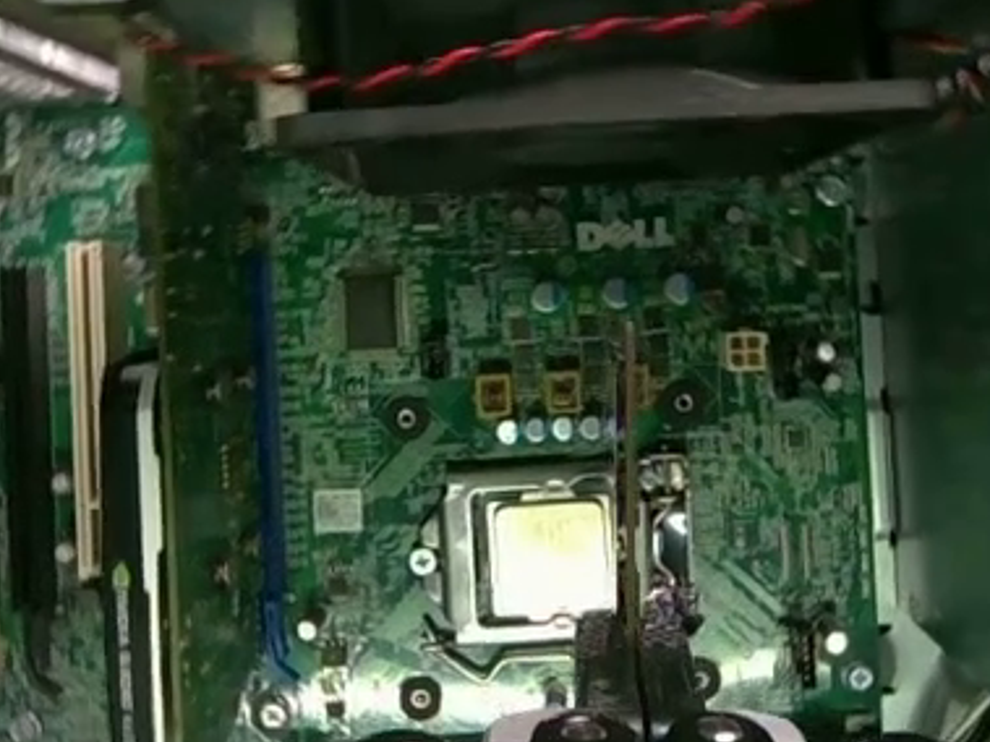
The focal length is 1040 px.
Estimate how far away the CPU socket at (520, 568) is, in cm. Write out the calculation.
Actual size ≈ 4.7 cm
Endpoints: (514, 464), (525, 642)
Size in the image = √((525 − 514)² + (642 − 464)²) = 178 px
Distance from the camera = focal length × actual size / size in the image = 1040 × 4.7 / 178 = 27.5 cm
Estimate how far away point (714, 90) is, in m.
0.14
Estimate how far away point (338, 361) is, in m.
0.28
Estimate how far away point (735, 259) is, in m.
0.28
